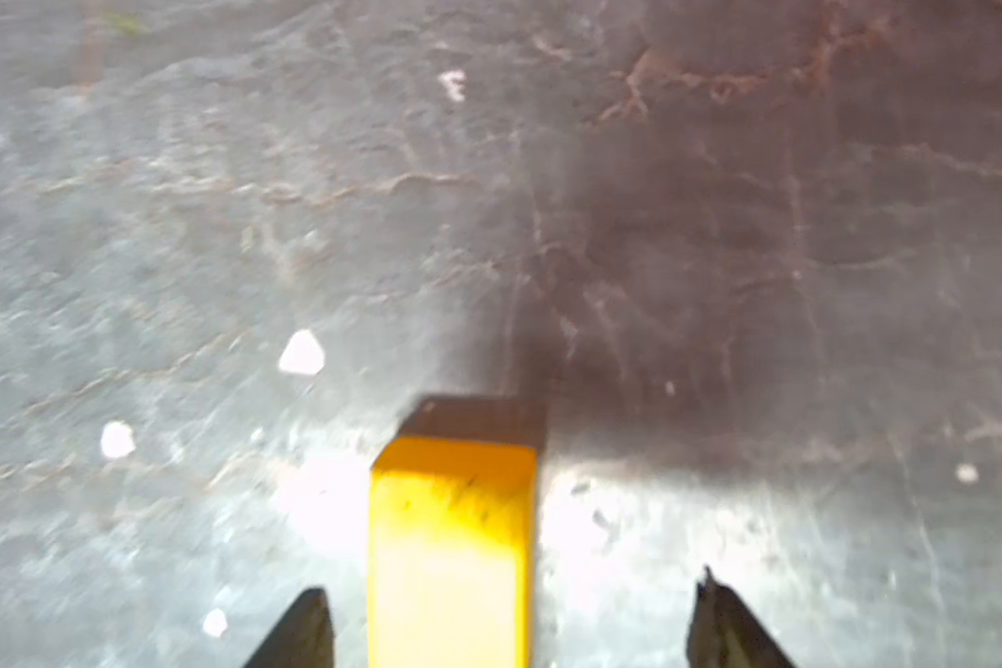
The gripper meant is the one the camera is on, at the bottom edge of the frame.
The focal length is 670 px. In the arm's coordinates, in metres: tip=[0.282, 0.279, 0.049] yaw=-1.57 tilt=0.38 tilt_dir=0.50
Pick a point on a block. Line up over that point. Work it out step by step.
Block: at (452, 651)
Spot straight below the gripper: (540, 532)
Offset right in the picture ≈ -0.016 m
Offset up in the picture ≈ -0.022 m
Picture right, in the arm's axes = (cos(yaw), sin(yaw)) = (cos(-1.57), sin(-1.57)) = (0.001, -1.000)
Picture up, in the arm's axes = (-sin(yaw), cos(yaw)) = (1.000, 0.001)
Move = offset right · picture right + offset up · picture up = -0.016 · (0.001, -1.000) + (-0.022) · (1.000, 0.001) = (-0.022, 0.016) m
Target = tip + move = (0.282, 0.279) + (-0.022, 0.016) = (0.260, 0.295) m
Distance to move = √((-0.022)² + 0.016²) = 0.027 m
Lined up already (within 0.02 m)? 0.027 ≥ 0.02, so no
